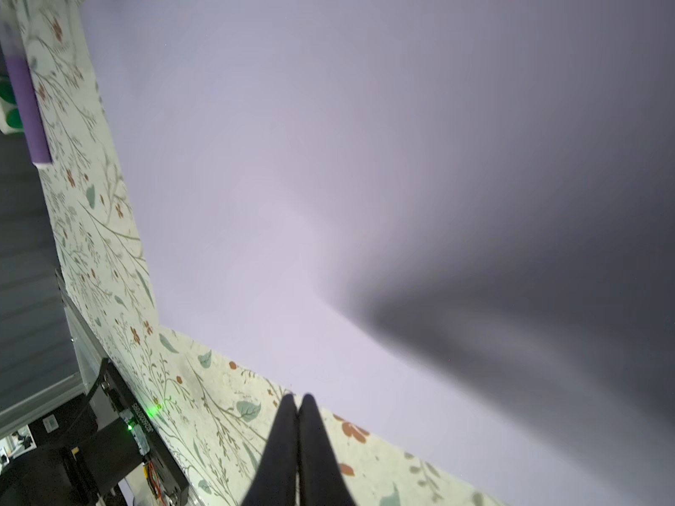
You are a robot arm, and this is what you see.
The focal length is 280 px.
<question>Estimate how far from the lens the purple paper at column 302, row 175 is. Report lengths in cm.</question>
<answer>Estimated at 9.6 cm.</answer>
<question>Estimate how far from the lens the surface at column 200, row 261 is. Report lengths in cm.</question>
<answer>Estimated at 15.2 cm.</answer>
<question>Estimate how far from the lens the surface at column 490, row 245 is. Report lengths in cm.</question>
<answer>Estimated at 7.7 cm.</answer>
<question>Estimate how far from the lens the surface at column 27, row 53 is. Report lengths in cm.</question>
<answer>Estimated at 21.8 cm.</answer>
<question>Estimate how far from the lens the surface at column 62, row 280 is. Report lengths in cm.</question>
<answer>Estimated at 42.1 cm.</answer>
